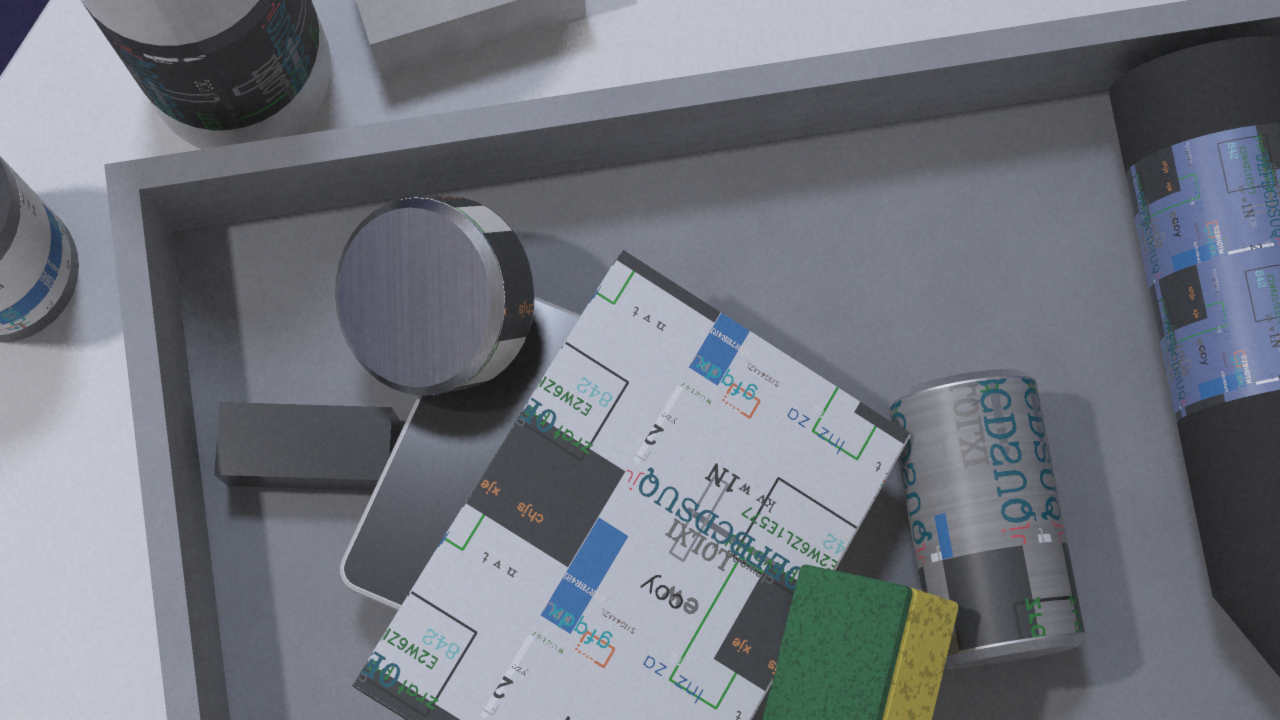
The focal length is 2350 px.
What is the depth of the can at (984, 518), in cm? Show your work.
Real size ≈ 12.4 cm
Edge pixels: (957, 374), (1012, 660)
Size in pixels = √((1012 - 957)² + (660 - 374)²) = 291 px
Depth = focal length · real size / size in pixels = 2350 · 12.4 / 291 = 100.1 cm
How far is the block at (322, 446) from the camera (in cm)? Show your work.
Real size ≈ 7.8 cm
Edge pixels: (216, 443), (392, 449)
Size in pixels = √((392 - 216)² + (449 - 443)²) = 176 px
Depth = focal length · real size / size in pixels = 2350 · 7.8 / 176 = 104.1 cm
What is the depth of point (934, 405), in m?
1.015
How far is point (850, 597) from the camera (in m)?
0.968
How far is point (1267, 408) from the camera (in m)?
0.989
